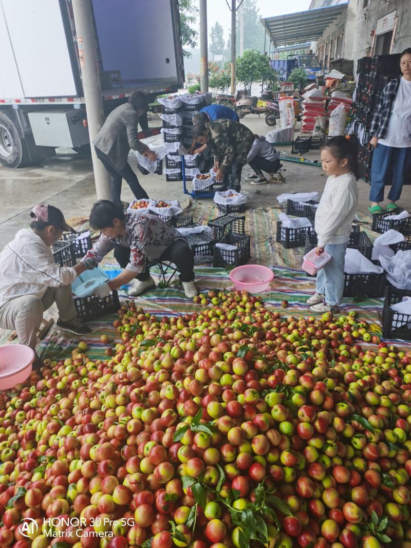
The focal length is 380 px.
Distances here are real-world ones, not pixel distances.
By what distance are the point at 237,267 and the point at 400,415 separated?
2.46 meters

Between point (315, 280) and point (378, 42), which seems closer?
point (315, 280)

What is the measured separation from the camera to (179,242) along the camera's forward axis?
3936mm

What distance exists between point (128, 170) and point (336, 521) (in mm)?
5514

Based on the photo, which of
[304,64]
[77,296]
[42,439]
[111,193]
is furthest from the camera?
[304,64]

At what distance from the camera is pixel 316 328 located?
3135mm

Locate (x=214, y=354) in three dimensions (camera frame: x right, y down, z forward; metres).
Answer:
(0.05, 0.44, 2.08)

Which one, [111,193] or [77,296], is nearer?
[77,296]

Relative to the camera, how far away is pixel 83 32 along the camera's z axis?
5.43 meters

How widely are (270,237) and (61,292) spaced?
3.13 meters

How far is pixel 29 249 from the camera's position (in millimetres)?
2943

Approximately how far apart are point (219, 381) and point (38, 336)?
228cm

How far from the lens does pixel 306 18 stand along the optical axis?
2317 cm

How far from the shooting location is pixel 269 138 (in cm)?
1170

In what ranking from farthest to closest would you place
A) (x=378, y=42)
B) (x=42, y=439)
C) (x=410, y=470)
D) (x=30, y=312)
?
1. (x=378, y=42)
2. (x=30, y=312)
3. (x=42, y=439)
4. (x=410, y=470)

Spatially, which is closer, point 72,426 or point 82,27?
point 72,426

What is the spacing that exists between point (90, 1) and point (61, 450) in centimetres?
600

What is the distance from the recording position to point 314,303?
12.3 feet

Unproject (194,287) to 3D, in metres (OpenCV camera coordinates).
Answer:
(-0.11, 0.14, 4.06)

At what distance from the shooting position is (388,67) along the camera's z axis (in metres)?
6.25

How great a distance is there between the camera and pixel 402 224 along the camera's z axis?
4816 mm

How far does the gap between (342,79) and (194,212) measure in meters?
10.5

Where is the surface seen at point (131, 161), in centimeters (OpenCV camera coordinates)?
(-205, -313, 1047)
